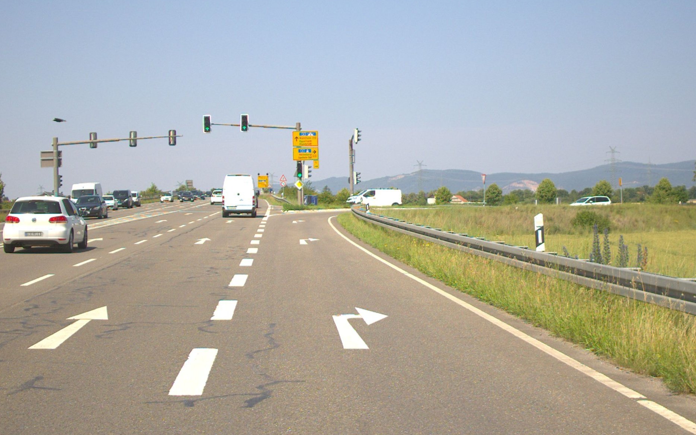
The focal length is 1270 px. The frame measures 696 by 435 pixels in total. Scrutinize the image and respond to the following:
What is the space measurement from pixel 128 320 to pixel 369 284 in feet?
23.9

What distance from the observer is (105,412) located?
905cm

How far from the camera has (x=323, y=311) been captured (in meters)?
17.0

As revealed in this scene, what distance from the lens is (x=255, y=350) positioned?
41.6 feet

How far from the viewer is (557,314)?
583 inches

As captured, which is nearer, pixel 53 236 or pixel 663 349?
pixel 663 349

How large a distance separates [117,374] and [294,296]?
8.45m

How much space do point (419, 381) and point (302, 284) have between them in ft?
37.4

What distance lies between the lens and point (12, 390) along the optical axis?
32.9ft

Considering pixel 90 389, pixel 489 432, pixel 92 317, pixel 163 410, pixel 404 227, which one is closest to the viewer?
pixel 489 432

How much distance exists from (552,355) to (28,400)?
5348 millimetres

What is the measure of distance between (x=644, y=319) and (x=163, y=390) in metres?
4.85

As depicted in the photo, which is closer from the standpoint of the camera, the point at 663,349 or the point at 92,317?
the point at 663,349

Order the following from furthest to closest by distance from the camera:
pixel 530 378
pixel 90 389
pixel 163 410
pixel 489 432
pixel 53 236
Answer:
pixel 53 236 → pixel 530 378 → pixel 90 389 → pixel 163 410 → pixel 489 432

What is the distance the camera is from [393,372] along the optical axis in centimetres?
1121

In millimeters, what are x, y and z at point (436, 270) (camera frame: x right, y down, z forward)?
(1741, 1028, 25012)

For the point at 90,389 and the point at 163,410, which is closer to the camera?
the point at 163,410

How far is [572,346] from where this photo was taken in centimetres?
1330

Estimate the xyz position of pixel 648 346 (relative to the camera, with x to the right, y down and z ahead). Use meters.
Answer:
(2.69, 1.15, 11.37)

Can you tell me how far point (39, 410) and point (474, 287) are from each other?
12.0 m

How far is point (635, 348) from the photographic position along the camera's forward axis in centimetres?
1165

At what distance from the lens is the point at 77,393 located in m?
9.96

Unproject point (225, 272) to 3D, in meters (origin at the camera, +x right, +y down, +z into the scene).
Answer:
(-2.42, 1.07, 25.11)
